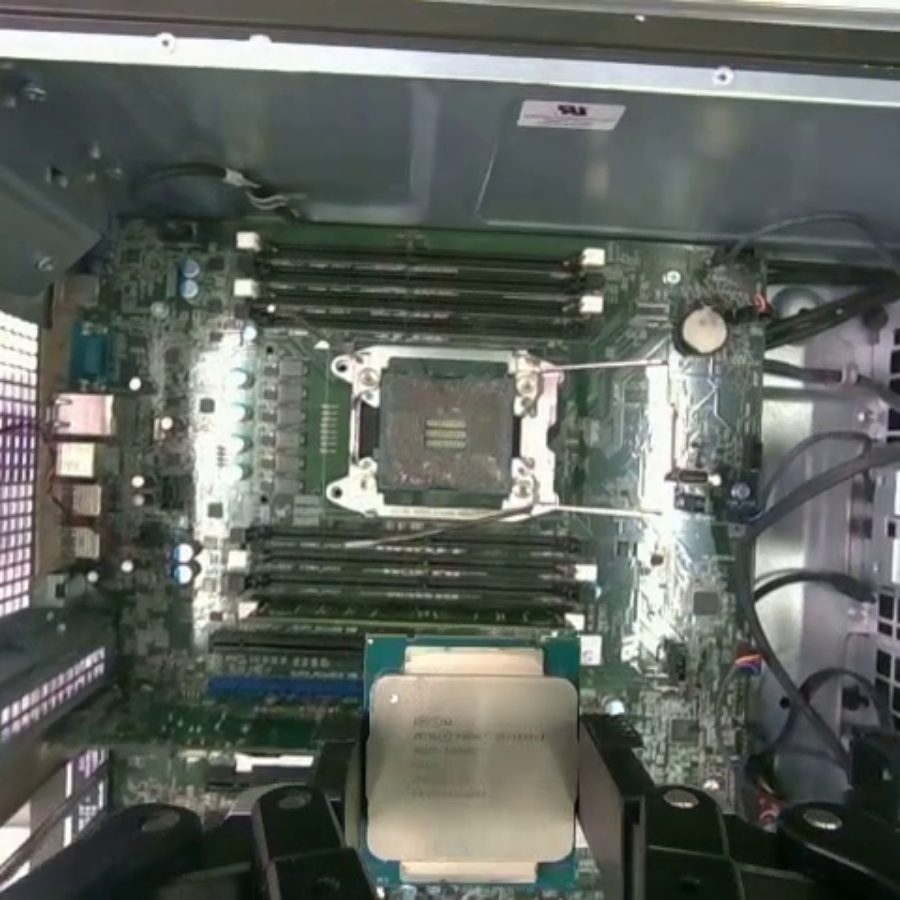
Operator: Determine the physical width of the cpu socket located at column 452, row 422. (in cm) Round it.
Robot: 9
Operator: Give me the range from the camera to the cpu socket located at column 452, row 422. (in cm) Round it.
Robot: 33
